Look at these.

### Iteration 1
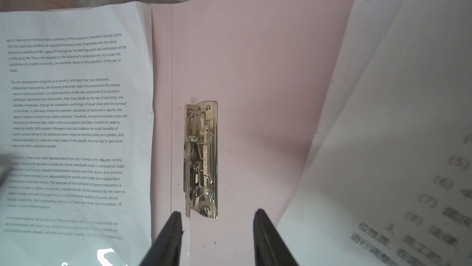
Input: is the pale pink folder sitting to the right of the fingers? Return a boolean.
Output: true

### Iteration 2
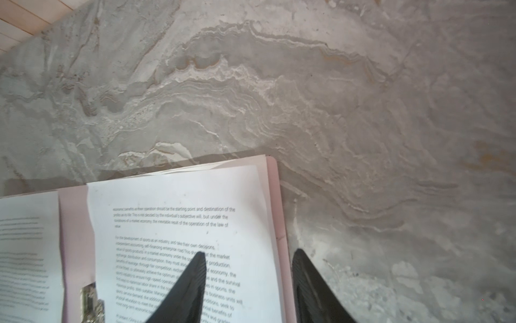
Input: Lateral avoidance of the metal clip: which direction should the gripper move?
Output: right
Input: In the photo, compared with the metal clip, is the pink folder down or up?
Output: up
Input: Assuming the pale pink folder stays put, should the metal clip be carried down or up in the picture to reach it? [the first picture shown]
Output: up
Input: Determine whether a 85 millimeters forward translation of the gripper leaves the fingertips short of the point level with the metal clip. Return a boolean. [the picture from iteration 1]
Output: false
